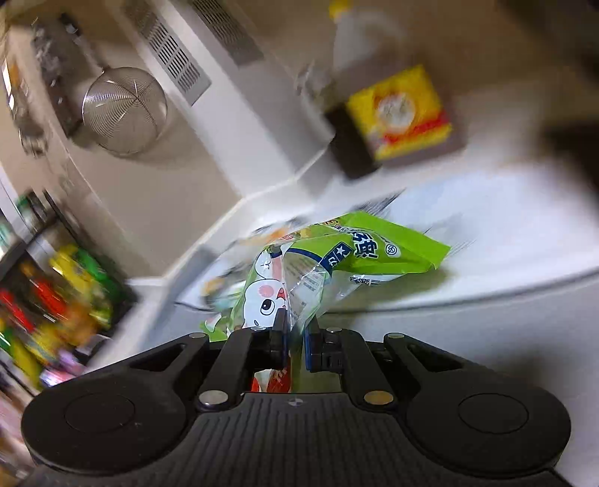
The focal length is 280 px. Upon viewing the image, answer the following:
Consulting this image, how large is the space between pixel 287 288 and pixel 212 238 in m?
0.378

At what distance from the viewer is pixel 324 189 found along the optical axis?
0.475 m

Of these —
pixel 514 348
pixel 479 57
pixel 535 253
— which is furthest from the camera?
pixel 479 57

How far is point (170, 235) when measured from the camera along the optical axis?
0.436 metres

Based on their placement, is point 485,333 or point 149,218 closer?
point 485,333

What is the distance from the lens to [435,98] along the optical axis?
0.284m

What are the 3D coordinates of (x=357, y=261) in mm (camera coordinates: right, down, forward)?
(28, 5, 130)

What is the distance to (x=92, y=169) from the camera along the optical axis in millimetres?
344

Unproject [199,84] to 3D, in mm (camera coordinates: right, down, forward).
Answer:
(-166, -280, 394)

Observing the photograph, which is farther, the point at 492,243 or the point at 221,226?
the point at 221,226

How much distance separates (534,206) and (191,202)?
0.484 meters

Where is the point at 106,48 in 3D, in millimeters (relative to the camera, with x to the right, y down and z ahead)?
(-367, -385, 333)

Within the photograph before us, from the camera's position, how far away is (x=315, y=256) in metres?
0.128

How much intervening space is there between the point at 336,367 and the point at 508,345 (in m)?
0.092

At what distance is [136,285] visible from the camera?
1.864 feet

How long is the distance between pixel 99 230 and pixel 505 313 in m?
0.639

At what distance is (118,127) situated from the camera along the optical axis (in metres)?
0.352

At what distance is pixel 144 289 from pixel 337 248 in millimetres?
531

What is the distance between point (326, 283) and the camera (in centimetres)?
12.8

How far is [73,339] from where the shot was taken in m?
0.492

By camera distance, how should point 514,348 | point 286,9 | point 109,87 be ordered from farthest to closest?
1. point 286,9
2. point 109,87
3. point 514,348

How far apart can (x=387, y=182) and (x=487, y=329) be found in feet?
0.948

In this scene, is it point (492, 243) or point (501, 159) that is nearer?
point (492, 243)
